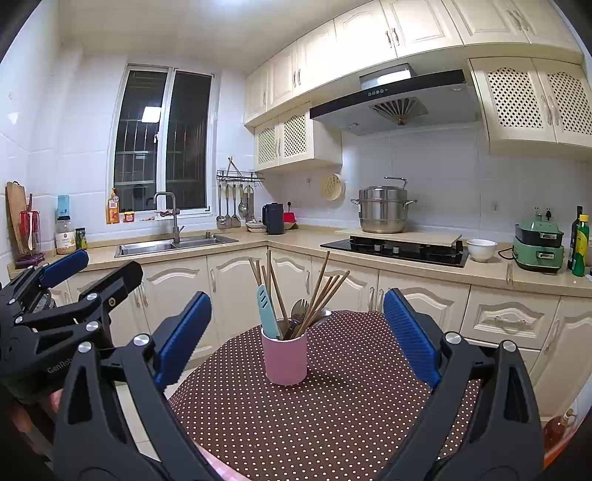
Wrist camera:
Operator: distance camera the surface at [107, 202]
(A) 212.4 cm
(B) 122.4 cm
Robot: B
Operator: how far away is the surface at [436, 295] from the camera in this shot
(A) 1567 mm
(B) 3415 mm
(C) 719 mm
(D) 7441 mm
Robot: C
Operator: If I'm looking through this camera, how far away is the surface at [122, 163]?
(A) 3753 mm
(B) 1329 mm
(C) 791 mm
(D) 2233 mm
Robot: B
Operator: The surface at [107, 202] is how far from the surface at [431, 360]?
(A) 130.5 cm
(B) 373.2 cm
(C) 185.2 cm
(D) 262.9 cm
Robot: C
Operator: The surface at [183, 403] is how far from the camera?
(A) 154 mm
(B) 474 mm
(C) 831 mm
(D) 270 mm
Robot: D
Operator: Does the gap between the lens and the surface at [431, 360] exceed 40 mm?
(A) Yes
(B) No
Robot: A
